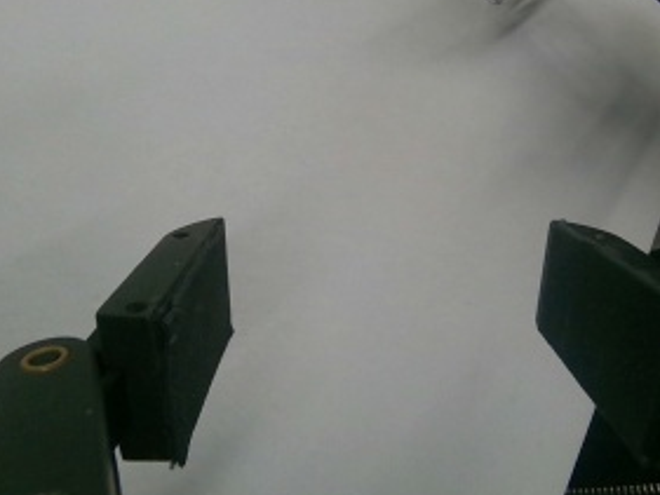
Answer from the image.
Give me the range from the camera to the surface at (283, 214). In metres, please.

around 0.194m

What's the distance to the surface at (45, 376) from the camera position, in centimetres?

around 6.4cm

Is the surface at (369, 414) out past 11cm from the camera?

yes

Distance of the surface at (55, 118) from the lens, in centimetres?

around 17.5cm

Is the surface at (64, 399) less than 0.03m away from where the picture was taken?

no

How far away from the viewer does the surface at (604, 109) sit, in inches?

around 13.3in

